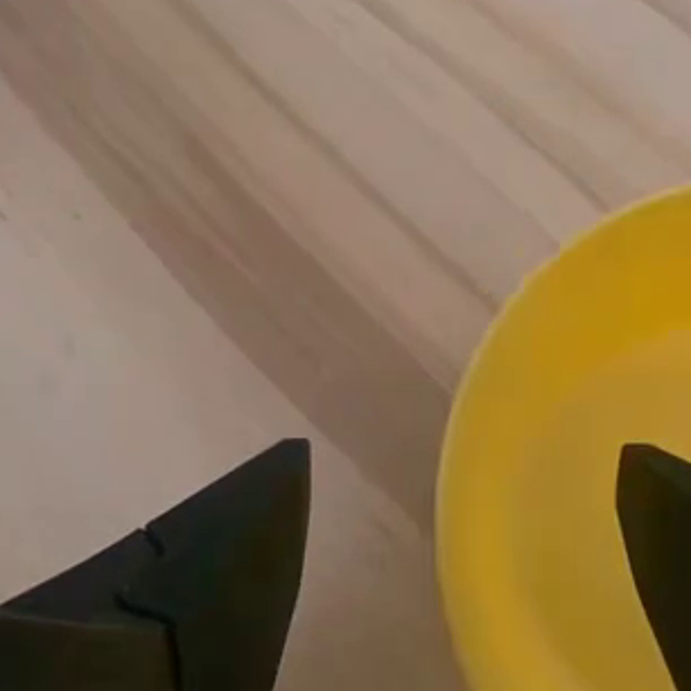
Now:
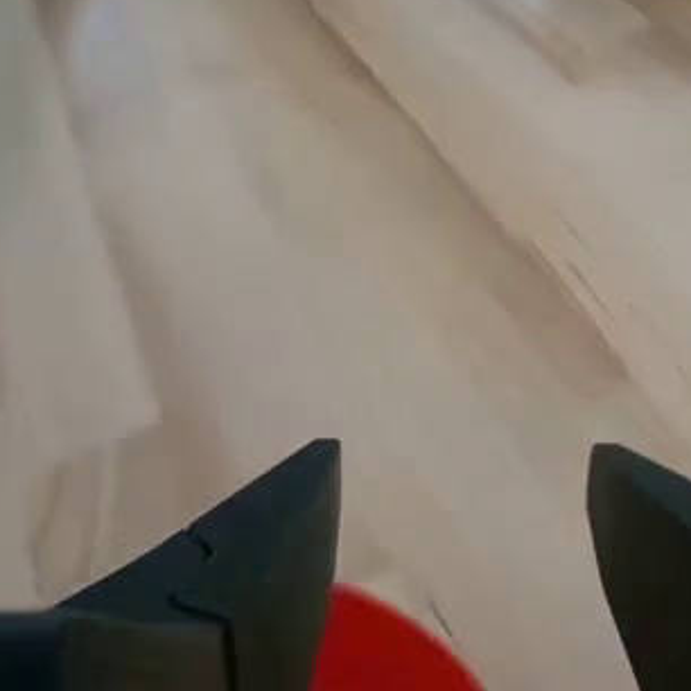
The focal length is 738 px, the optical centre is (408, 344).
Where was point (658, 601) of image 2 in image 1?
on the gripper
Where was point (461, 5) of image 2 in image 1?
out of view
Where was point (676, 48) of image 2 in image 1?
out of view
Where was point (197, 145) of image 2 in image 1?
out of view
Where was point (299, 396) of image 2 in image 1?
out of view
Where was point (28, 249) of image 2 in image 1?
out of view
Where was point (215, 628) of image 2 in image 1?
on the gripper
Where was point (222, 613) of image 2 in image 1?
on the gripper
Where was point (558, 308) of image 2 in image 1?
out of view
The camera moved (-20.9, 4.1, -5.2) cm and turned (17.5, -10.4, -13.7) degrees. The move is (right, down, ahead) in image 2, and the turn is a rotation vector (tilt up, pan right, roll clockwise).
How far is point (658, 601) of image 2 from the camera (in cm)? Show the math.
Same point in image 1: it moves with the camera, so can't triangulate
Estimated depth ≈ 8.3 cm
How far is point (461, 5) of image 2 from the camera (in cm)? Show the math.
Same point in image 1: out of view, so can't triangulate
Estimated depth ≈ 37.9 cm
